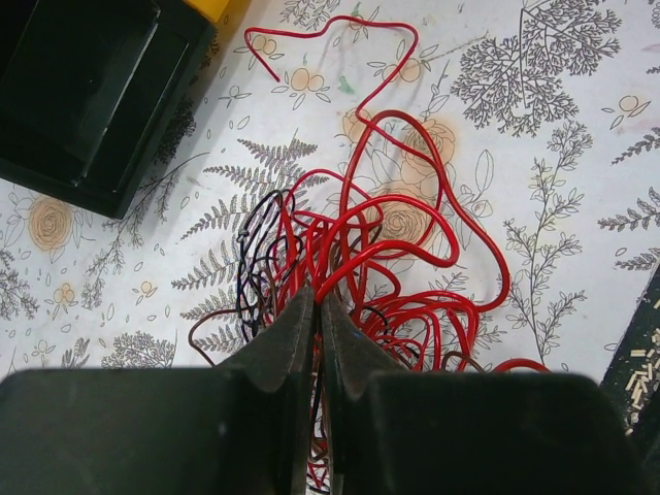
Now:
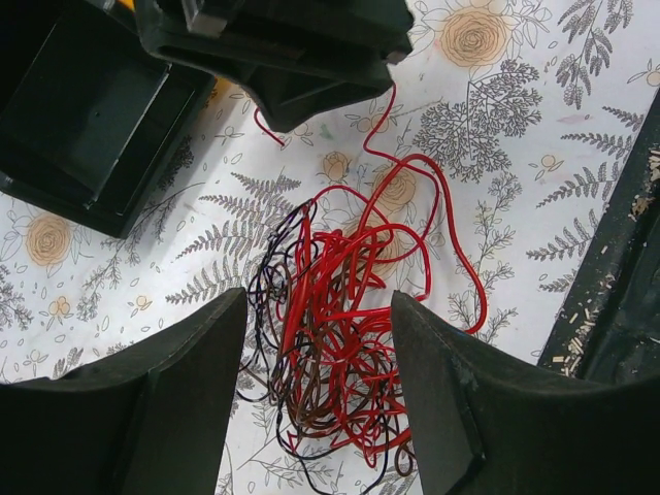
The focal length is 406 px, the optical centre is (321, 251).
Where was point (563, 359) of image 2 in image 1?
[644, 354]
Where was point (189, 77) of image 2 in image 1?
[182, 28]
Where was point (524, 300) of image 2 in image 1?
[595, 281]
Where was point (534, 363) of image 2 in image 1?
[607, 361]
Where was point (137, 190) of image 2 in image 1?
[131, 162]
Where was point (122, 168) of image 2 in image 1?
[112, 138]
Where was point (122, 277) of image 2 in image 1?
[125, 262]
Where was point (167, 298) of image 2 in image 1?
[173, 284]
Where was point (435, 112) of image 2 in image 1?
[479, 52]
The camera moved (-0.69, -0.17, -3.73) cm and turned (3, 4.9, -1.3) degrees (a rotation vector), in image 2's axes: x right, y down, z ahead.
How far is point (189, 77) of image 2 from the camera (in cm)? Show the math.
In image 1: (182, 28)
Lens distortion: small
With the camera's turn undone = (182, 28) rotated by (-3, -4.9, 1.3) degrees = (151, 45)
Shift in x = 151 - 189 = -38 px
Pixels from centre = 151 - 321 = -170 px
Depth = (focal length * move right - pixels from centre * move ahead) / shift = (406 * (-0.69) - (-170) * (-3.73)) / (-38) = (-280.14 - 634.1) / (-38) = -914.24 / (-38) = 24.1 cm
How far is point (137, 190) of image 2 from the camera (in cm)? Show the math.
In image 1: (131, 162)
Lens distortion: small
With the camera's turn undone = (131, 162) rotated by (-3, -4.9, 1.3) degrees = (91, 176)
Shift in x = 91 - 137 = -46 px
Pixels from centre = 91 - 321 = -230 px
Depth = (focal length * move right - pixels from centre * move ahead) / shift = (406 * (-0.69) - (-230) * (-3.73)) / (-46) = (-280.14 - 857.9) / (-46) = -1138.04 / (-46) = 24.7 cm
